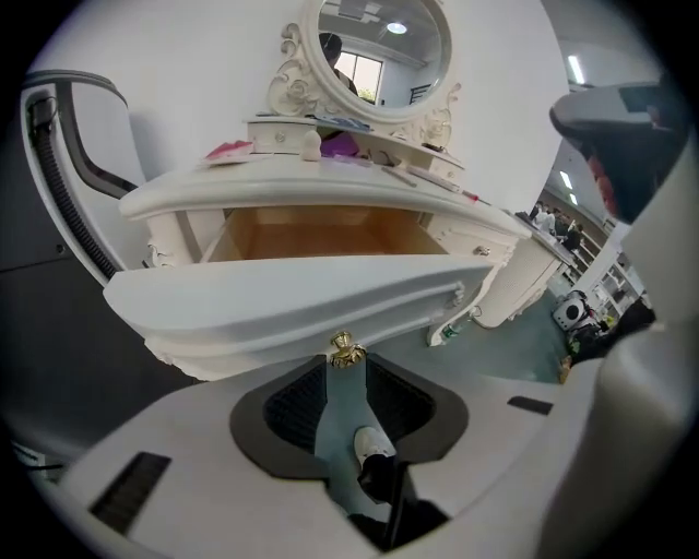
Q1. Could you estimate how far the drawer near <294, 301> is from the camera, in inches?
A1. I'd say 3.6 inches.

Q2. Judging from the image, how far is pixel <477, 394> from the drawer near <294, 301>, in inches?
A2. It comes to 44.7 inches.

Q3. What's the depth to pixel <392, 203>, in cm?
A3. It's roughly 21.6 centimetres from the lens.

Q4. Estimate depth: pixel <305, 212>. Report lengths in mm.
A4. About 365 millimetres from the camera.

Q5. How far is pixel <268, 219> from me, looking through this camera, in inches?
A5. It's about 13.8 inches away.

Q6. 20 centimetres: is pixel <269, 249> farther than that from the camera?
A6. Yes.

